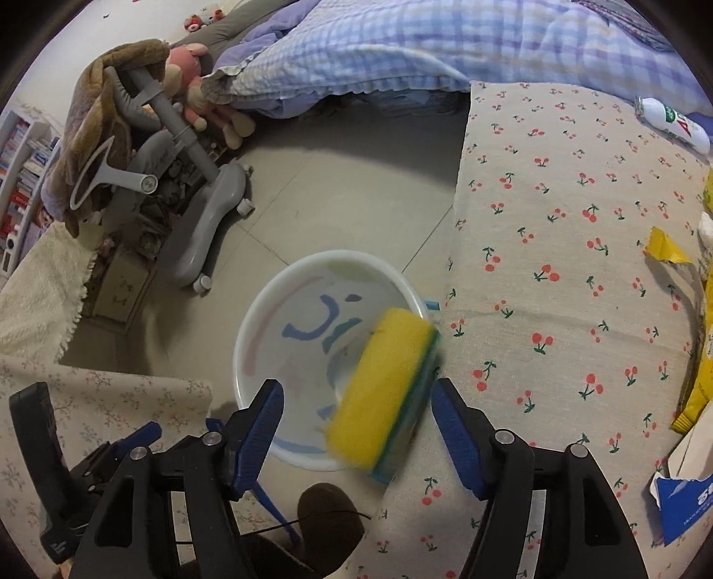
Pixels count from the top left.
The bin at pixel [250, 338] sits 25.9 cm from the camera.
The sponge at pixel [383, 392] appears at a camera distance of 15.5 cm.
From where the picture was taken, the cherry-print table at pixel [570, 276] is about 13.6 cm away.
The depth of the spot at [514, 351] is 14.4 cm.
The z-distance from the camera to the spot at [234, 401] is 65.0 cm.
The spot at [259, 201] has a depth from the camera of 91.5 cm.
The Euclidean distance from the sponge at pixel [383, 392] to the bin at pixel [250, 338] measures 16.2 cm.
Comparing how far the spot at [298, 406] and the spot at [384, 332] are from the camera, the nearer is the spot at [384, 332].
